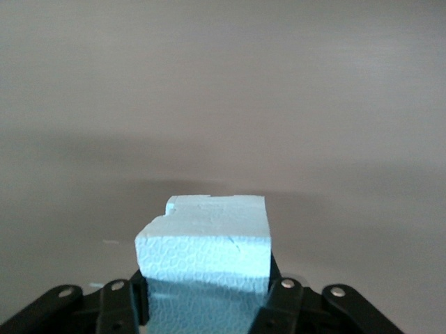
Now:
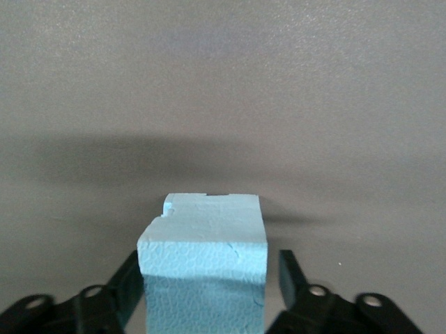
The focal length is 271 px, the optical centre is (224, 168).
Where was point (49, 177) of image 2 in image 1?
[360, 212]
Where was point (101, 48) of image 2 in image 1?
[422, 135]
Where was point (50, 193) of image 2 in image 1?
[357, 222]
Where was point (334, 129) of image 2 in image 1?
out of view
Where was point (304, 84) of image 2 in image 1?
out of view
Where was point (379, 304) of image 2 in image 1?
on the gripper
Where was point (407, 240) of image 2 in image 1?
out of view
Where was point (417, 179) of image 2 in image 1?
out of view
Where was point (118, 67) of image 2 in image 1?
[430, 146]
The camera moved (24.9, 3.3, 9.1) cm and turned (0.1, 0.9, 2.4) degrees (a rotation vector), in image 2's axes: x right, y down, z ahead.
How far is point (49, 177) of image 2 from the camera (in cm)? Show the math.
In image 1: (360, 212)
Lens distortion: small
Corrected for the turn = (360, 212) rotated by (-0.1, -0.9, -2.4) degrees = (356, 207)
Shift in x = 356 - 49 = 307 px
Pixels from centre = 356 - 224 = 132 px
Depth = (focal length * move right - pixels from centre * move ahead) / shift = (271 * 24.9 - 132 * 9.1) / 307 = (6747.9 - 1201.2) / 307 = 5546.7 / 307 = 18.1 cm
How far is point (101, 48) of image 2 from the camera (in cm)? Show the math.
In image 1: (422, 135)
Lens distortion: small
Corrected for the turn = (422, 135) rotated by (-0.1, -0.9, -2.4) degrees = (414, 128)
Shift in x = 414 - 101 = 313 px
Pixels from centre = 414 - 224 = 190 px
Depth = (focal length * move right - pixels from centre * move ahead) / shift = (271 * 24.9 - 190 * 9.1) / 313 = (6747.9 - 1729) / 313 = 5018.9 / 313 = 16.0 cm
